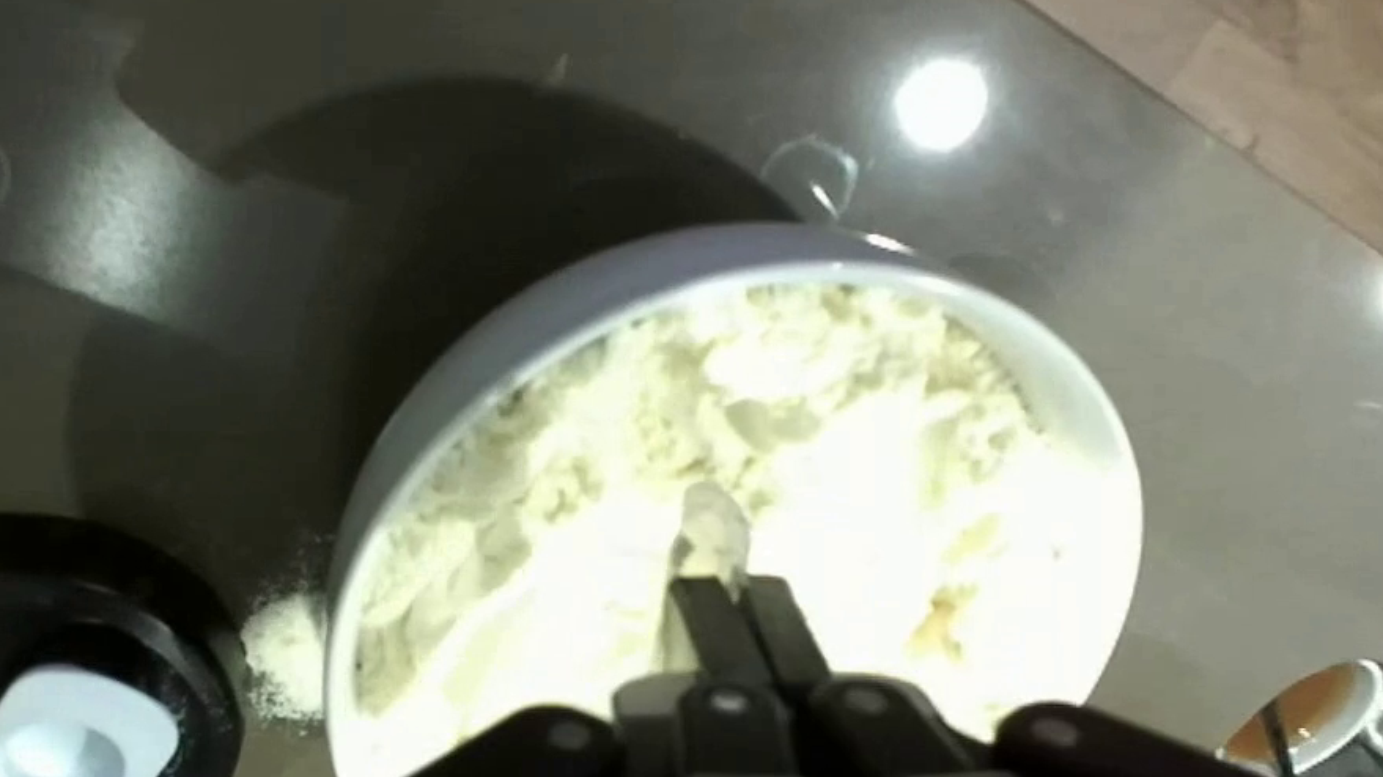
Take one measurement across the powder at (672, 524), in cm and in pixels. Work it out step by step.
True span ≈ 12.8 cm
Endpoints: (383, 543), (1056, 500)
Span in the image = √((1056 - 383)² + (543 - 500)²) = 674 px
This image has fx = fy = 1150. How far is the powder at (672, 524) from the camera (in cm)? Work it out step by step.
Distance = focal length · true span / span in the image = 1150 · 12.8 / 674 = 21.8 cm
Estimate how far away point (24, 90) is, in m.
0.206
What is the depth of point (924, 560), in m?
0.236
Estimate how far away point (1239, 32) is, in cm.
118.8
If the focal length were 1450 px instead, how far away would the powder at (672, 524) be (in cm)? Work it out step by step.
Distance = focal length · true span / span in the image = 1450 · 12.8 / 674 = 27.5 cm
